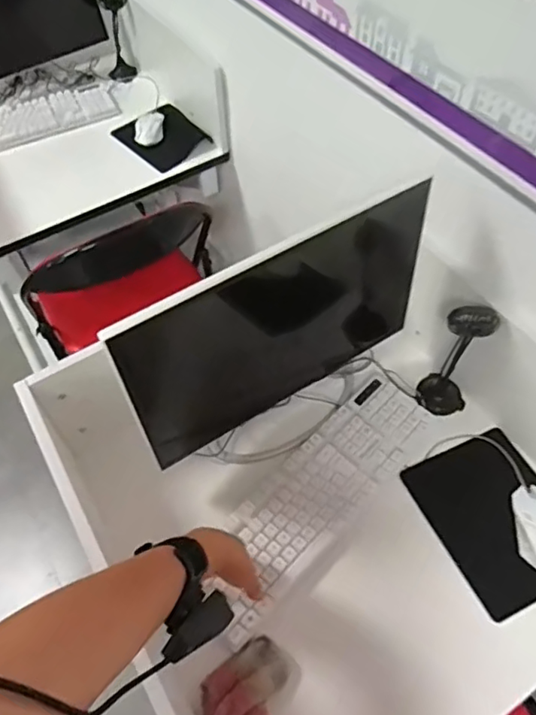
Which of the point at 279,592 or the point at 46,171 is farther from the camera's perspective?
the point at 46,171

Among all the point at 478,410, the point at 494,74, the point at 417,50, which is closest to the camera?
the point at 494,74

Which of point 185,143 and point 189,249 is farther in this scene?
point 189,249

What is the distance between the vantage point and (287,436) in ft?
2.94

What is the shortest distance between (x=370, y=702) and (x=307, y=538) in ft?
0.66

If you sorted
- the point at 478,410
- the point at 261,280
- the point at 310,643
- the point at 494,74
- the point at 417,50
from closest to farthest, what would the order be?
1. the point at 494,74
2. the point at 417,50
3. the point at 310,643
4. the point at 478,410
5. the point at 261,280

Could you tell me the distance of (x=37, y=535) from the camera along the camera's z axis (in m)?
1.47

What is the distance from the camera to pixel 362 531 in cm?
79.7

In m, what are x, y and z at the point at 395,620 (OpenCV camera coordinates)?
(0.163, 0.339, 0.752)

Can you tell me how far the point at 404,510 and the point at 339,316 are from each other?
1.124ft

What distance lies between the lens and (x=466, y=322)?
0.74 metres

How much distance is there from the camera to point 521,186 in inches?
27.27

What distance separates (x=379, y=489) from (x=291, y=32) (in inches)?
28.07

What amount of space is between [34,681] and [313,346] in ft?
2.38

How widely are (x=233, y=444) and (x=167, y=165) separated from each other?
0.66 meters

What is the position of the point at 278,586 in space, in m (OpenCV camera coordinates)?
(0.013, 0.295, 0.747)

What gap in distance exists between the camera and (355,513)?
0.81m

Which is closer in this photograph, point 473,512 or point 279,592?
point 279,592

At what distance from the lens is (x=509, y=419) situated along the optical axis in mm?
882

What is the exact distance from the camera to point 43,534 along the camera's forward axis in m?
1.47

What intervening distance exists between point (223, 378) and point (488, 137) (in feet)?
1.78

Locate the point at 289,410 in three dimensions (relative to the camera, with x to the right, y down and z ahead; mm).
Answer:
(33, 85, 917)

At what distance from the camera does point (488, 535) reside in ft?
2.64
